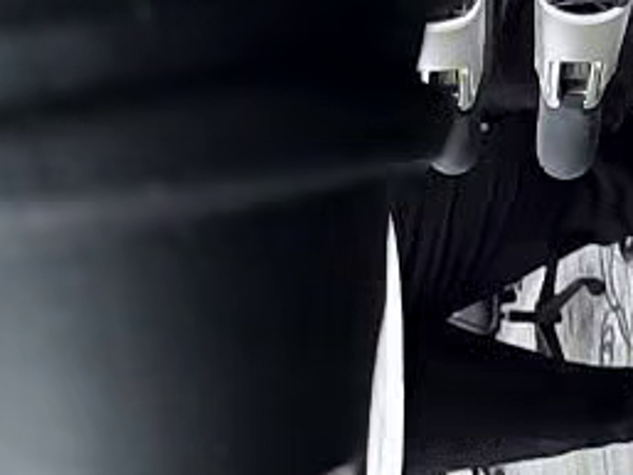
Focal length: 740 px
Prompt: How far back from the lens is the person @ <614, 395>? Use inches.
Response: around 41.4 inches

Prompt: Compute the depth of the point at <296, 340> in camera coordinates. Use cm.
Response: around 5.7 centimetres

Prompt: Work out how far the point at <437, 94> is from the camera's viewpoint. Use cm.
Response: around 6.5 centimetres

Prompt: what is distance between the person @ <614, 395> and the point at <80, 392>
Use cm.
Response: around 112.3 centimetres

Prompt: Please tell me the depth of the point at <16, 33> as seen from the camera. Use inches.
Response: around 2.0 inches

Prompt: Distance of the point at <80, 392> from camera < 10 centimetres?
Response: yes

